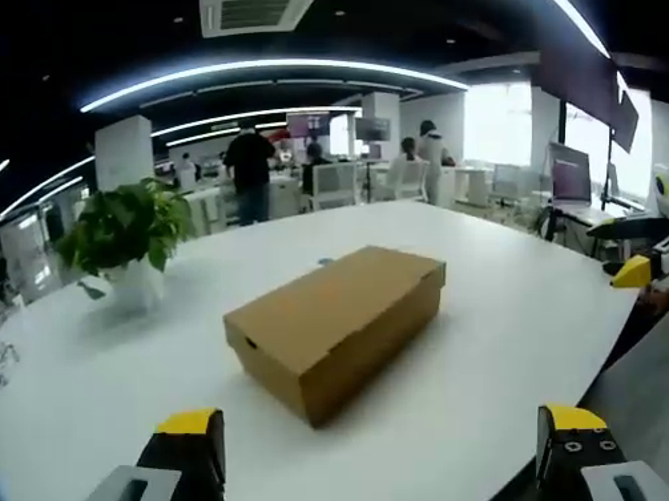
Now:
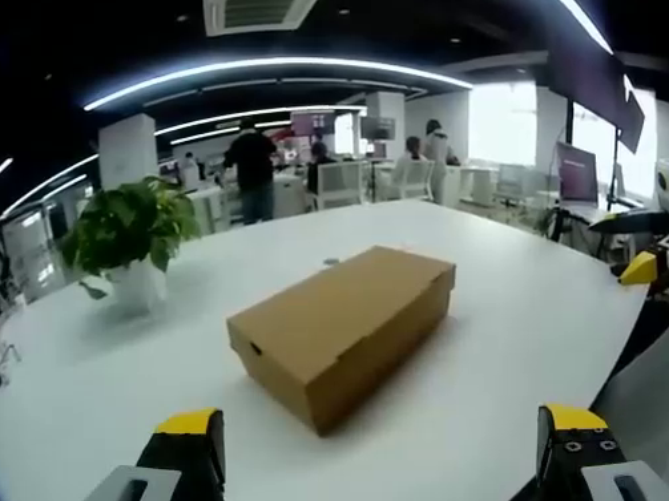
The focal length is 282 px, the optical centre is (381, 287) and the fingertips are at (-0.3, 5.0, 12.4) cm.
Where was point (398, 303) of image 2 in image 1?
[388, 300]
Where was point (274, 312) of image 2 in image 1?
[269, 309]
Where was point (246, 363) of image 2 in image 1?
[242, 358]
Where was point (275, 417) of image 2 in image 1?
[272, 412]
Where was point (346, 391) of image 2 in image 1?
[339, 383]
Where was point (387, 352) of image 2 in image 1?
[379, 346]
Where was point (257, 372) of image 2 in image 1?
[252, 367]
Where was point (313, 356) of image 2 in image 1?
[306, 350]
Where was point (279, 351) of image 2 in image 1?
[274, 345]
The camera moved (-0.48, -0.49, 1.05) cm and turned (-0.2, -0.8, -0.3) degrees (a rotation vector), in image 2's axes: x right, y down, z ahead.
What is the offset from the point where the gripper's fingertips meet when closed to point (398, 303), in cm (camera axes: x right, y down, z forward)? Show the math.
Match in image 1: (388, 300)
Lens distortion: small
Corrected for the turn = (388, 300) rotated by (0.2, 0.8, 0.3) degrees = (392, 299)
Parallax in x = 392 − 398 = -6 px, too small to triangulate
Depth ≈ 33.0 cm
Right of the camera = (x − centre x) × depth / focal length = (398 − 381) × 33.0 / 282 = 2.0 cm
Down from the camera = (y − centre y) × depth / focal length = (303 − 287) × 33.0 / 282 = 1.9 cm
Offset = (right, down, depth) − fingertips = (2.0, 1.9, 33.0) − (-0.3, 5.0, 12.4) = (2.3, -3.1, 20.6) cm
If I closed now, would that point be between the fingertips? no
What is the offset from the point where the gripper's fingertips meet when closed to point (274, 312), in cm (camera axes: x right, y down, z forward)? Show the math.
Match in image 1: (269, 309)
Lens distortion: small
Corrected for the turn = (269, 309) rotated by (0.2, 0.8, 0.3) degrees = (273, 307)
Parallax in y = 307 − 312 = -5 px, too small to triangulate
Depth ≈ 31.4 cm
Right of the camera ≈ -12.5 cm
Down from the camera ≈ 3.0 cm
Offset = (right, down, depth) − fingertips = (-12.5, 3.0, 31.4) − (-0.3, 5.0, 12.4) = (-12.2, -2.0, 19.0) cm
If I closed now, would that point be between the fingertips? no
